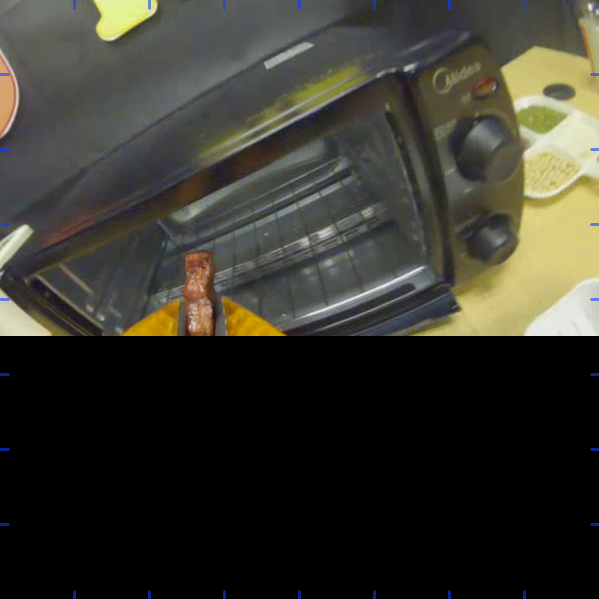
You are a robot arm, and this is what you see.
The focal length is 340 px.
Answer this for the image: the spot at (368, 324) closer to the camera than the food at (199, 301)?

No.

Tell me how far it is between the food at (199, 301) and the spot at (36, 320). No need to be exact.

16 cm.

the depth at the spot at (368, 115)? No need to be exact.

15 cm.

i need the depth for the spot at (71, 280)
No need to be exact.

19 cm.

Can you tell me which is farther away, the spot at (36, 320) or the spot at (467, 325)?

The spot at (467, 325).

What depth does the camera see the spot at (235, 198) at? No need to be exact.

40 cm.

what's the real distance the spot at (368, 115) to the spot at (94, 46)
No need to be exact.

49 cm.

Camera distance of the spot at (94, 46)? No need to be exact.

43 cm.

